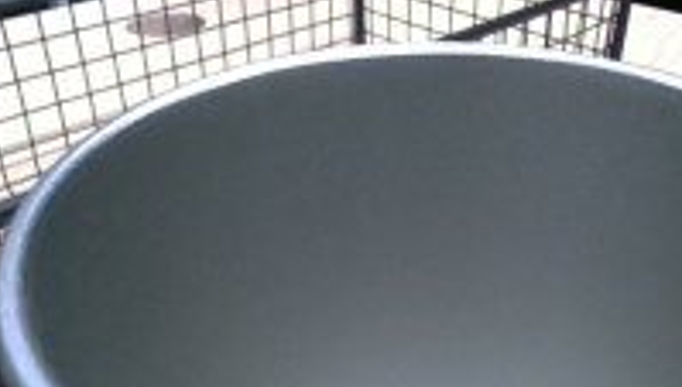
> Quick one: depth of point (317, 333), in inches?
4.2
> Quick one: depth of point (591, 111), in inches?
3.9
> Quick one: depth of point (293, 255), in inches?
4.0
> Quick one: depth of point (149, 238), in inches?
3.4
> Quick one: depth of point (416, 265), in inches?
4.3
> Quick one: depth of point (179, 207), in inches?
3.6
